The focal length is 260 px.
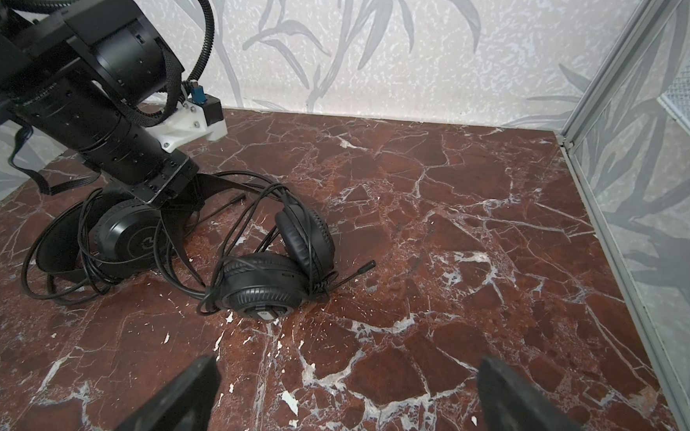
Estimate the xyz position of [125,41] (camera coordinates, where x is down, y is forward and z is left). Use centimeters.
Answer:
(-13.8, 22.3, 18.5)

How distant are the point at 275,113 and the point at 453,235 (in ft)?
1.687

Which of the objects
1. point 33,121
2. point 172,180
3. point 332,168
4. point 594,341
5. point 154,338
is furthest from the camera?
point 332,168

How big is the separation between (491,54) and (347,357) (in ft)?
1.924

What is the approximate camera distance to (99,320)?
37.7cm

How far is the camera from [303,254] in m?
0.311

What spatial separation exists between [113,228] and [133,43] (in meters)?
0.237

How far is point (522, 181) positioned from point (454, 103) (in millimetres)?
235

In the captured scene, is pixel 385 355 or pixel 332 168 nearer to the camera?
pixel 385 355

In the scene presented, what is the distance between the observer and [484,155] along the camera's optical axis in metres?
0.536

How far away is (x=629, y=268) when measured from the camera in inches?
16.58

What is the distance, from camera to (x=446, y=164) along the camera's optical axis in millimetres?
528

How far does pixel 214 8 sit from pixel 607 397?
889mm

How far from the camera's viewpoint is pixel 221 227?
18.40 inches

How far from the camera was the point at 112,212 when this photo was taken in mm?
364

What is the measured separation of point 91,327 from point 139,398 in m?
0.138

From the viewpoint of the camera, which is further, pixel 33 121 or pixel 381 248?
pixel 381 248

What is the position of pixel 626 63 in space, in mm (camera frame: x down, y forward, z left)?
(-250, 467, -493)

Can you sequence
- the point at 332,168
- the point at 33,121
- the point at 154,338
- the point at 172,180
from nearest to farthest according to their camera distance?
1. the point at 33,121
2. the point at 172,180
3. the point at 154,338
4. the point at 332,168

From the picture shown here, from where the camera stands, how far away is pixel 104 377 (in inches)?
13.04

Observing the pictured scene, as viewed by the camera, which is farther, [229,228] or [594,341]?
[229,228]

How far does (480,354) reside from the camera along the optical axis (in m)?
0.322

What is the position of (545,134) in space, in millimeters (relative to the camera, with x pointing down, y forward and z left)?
(-161, 564, -425)
